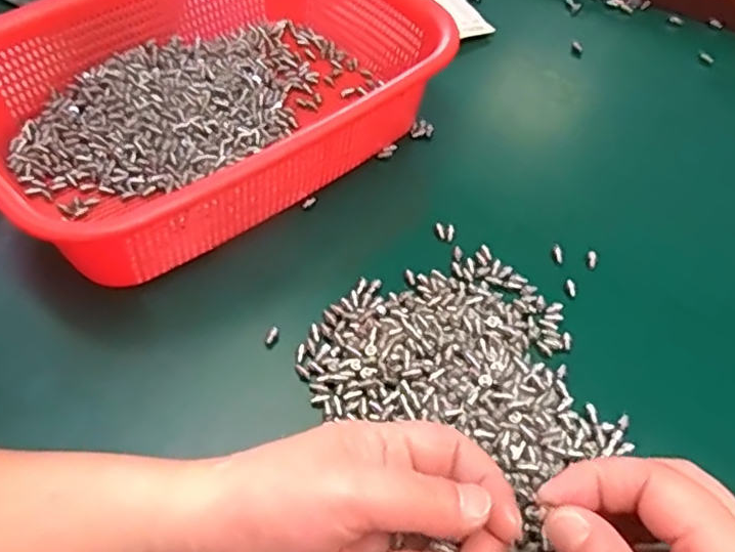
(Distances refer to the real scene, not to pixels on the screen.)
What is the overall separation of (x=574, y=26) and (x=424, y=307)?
31.6cm

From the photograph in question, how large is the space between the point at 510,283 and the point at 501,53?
222mm

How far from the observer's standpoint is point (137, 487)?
0.778 ft

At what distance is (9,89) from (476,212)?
31.2 cm

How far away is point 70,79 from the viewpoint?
1.425 ft

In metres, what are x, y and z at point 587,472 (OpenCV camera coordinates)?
(0.079, 0.071, 0.249)

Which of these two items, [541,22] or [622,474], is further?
[541,22]

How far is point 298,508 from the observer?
22.3 cm

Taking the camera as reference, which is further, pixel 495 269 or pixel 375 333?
pixel 495 269

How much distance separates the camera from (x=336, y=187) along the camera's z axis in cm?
41.7

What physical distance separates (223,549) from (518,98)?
1.224ft

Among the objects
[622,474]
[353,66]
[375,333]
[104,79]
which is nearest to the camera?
[622,474]

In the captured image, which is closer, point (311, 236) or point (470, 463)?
point (470, 463)

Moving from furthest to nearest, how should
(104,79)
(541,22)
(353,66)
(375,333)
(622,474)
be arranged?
(541,22) > (353,66) > (104,79) > (375,333) > (622,474)

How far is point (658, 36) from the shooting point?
53.9 cm

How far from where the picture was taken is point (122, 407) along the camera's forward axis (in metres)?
0.383

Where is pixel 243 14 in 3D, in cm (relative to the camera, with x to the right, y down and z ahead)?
(-9.9, -20.6, 50.3)

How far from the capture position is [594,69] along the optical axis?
512mm

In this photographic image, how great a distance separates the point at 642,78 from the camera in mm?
509

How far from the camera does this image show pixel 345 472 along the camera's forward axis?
0.232 metres

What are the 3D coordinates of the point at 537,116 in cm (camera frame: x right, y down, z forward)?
(11.9, -11.4, 47.0)

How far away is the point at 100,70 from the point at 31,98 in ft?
0.164

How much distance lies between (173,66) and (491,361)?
302 millimetres
